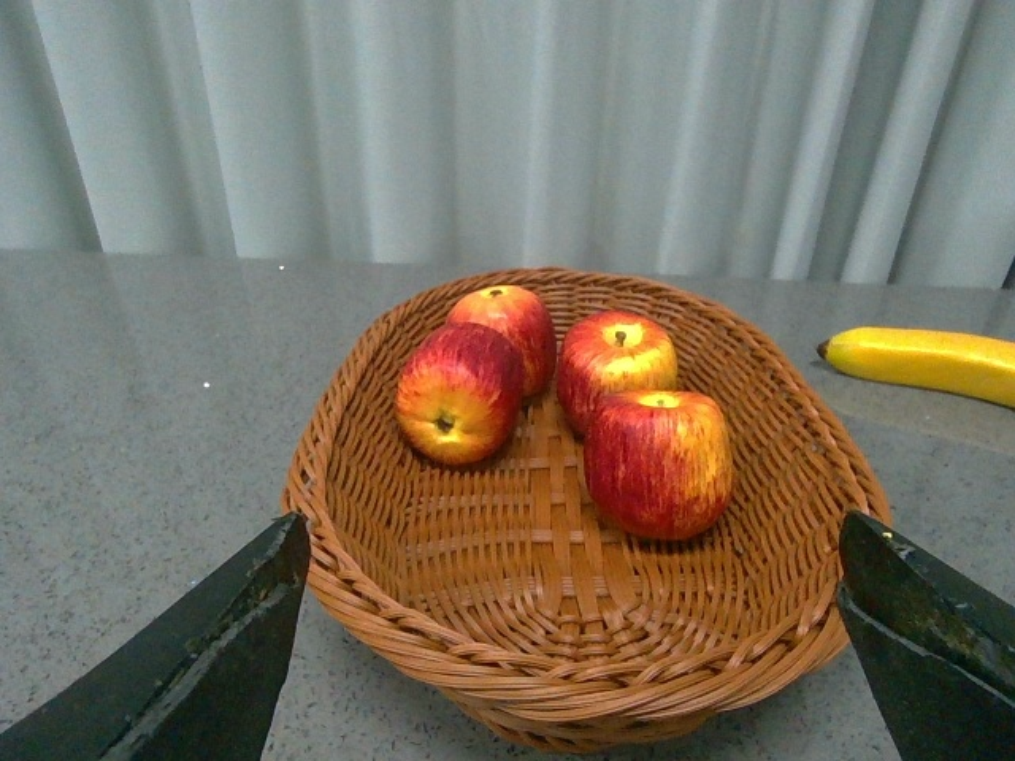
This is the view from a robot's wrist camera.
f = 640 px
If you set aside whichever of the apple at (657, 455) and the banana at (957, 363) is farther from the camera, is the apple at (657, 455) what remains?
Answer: Yes.
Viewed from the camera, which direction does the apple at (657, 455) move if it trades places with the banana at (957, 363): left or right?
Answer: Right.
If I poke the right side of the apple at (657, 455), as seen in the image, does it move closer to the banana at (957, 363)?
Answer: No.
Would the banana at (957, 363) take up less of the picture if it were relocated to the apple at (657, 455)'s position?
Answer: No.
